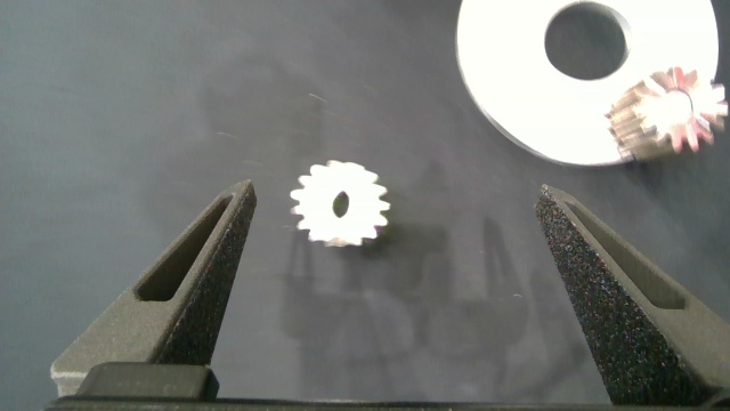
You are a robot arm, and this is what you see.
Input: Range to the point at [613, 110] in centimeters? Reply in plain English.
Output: The point at [613, 110] lies at roughly 19.0 centimetres from the camera.
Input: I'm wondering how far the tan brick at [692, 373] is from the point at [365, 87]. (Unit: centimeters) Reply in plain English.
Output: This image doesn't seem to have a tan brick in it.
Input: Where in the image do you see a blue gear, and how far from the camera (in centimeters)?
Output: I don't see a blue gear.
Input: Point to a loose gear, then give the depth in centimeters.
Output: [340, 204], 18.3 centimetres
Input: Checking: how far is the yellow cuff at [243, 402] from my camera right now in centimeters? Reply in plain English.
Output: I don't see the yellow cuff anywhere in the frame.
